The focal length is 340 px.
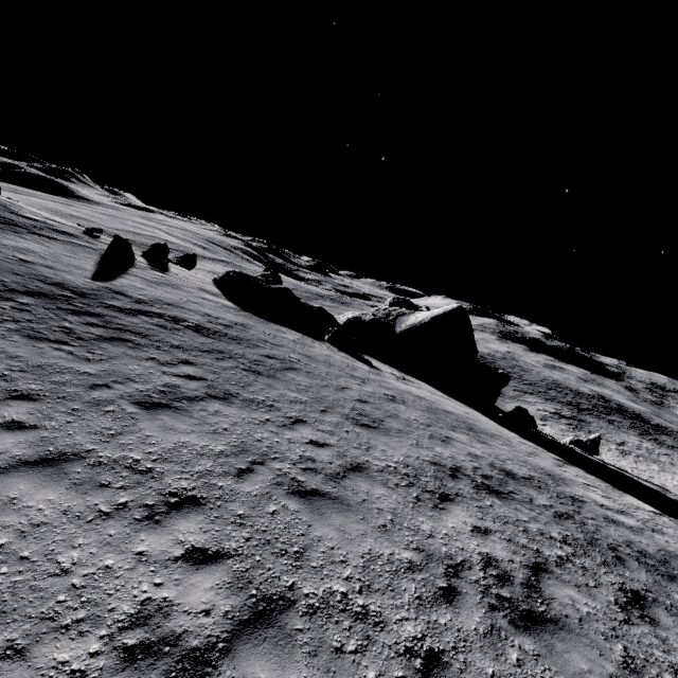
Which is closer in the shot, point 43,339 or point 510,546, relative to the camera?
point 510,546

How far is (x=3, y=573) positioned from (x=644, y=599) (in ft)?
36.0

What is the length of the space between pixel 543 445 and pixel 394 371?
8799 mm

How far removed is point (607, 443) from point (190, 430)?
52322 mm

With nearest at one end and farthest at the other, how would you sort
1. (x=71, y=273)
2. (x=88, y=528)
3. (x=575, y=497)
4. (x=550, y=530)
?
(x=88, y=528), (x=550, y=530), (x=575, y=497), (x=71, y=273)

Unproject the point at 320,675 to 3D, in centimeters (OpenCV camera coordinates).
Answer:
(-21, 379, 382)

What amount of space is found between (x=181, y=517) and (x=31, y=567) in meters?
1.72

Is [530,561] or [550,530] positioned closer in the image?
[530,561]

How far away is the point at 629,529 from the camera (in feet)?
33.0

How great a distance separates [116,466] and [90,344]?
17.7 feet

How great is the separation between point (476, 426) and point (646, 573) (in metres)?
7.56

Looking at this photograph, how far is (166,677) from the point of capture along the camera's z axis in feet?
11.1

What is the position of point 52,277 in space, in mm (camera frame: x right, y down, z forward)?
(-11616, -2512, 13742)

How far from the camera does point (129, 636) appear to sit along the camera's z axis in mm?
3594

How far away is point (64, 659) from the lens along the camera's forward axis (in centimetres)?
325

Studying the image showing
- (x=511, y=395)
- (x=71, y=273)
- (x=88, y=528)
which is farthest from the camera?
(x=511, y=395)

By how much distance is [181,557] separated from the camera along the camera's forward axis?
4.59m

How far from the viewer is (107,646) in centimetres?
345

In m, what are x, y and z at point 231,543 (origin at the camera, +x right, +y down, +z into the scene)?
(-1.60, 3.05, 5.04)

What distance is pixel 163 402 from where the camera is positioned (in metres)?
8.05

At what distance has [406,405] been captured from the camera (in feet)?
45.7

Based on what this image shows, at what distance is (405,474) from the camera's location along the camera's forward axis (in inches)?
337
